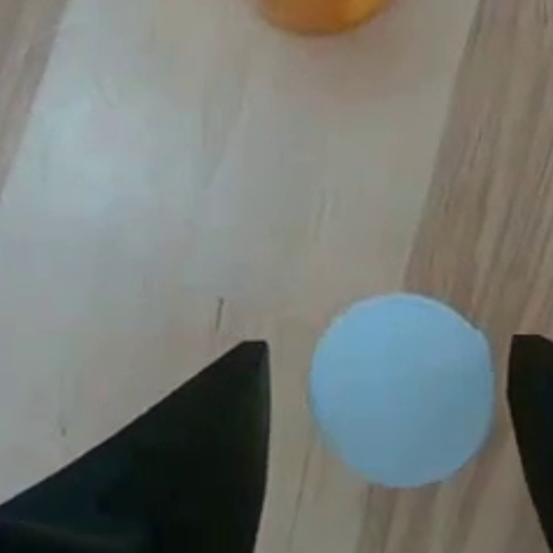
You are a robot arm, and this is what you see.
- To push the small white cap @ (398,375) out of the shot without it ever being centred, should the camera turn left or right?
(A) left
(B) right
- A
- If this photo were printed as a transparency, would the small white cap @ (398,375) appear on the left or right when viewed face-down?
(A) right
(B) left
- B
